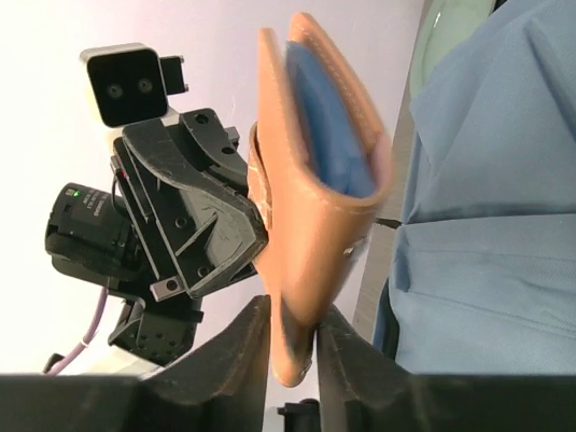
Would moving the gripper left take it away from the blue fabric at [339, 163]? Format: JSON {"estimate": true}
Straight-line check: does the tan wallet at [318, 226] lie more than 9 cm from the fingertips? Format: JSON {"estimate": false}
